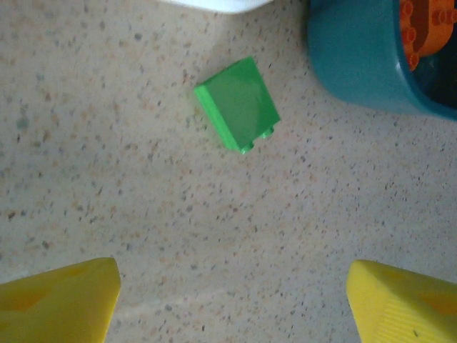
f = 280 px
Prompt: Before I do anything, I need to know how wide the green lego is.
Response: 1.3 inches

